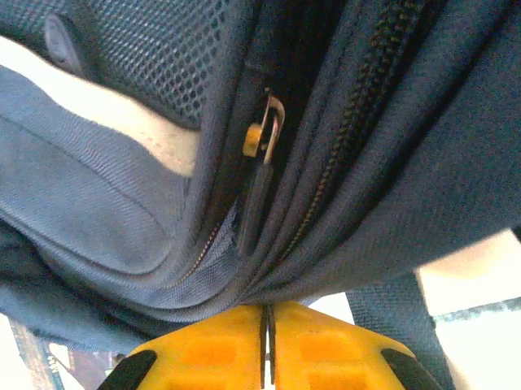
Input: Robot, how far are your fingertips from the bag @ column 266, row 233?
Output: approximately 3 cm
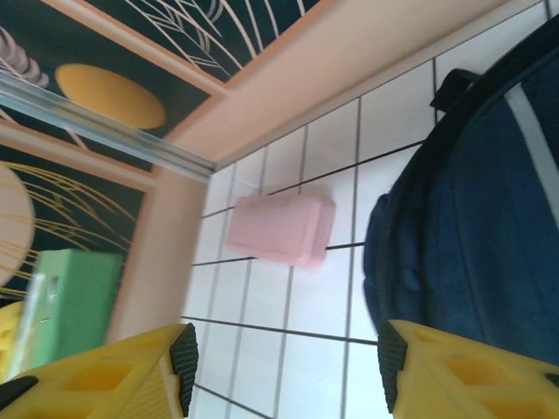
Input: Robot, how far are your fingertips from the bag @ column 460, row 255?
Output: approximately 17 cm
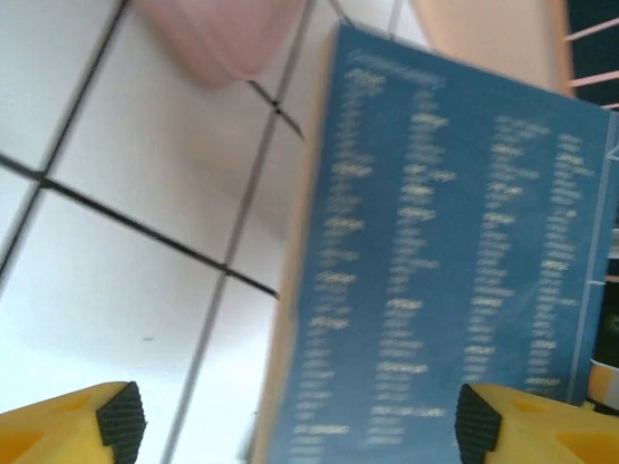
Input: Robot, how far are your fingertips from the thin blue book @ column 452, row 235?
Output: approximately 8 cm
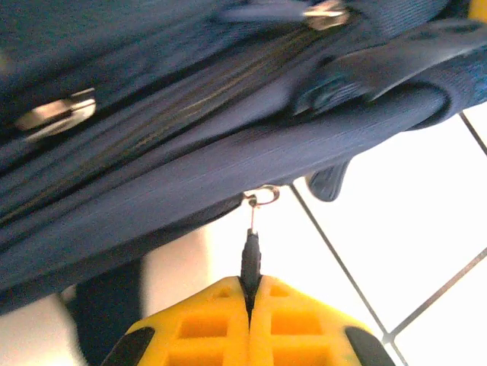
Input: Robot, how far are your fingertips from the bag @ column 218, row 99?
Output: approximately 6 cm
